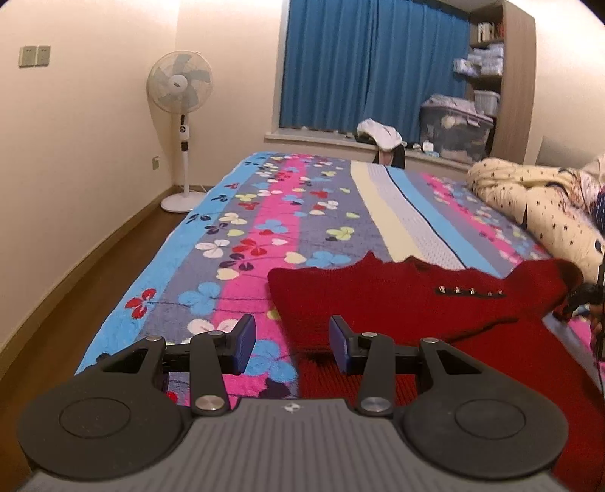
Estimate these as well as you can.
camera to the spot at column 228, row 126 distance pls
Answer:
About 186.9 centimetres
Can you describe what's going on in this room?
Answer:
This looks like a bedroom, with a dark red garment laid out on a bed covered in a colourful floral and striped spread. A black two-fingered gripper is in the foreground, and a white fan stands by the wall at the back. There is also a window with a curtain, and shelves and storage boxes to the right.
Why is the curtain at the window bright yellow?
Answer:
It isn't yellow; it's blue.
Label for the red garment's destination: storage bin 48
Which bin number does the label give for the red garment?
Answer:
The label says the red garment should go in storage bin 48.
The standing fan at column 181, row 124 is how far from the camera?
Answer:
About 167.3 centimetres
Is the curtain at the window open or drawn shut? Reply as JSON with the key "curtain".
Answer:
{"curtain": "drawn shut"}
